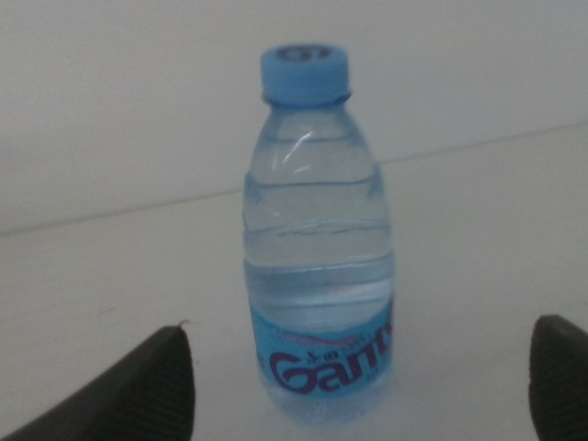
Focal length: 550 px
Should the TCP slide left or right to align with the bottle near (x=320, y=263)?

Left

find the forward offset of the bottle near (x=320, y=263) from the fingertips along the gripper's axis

Approx. 10.0 cm

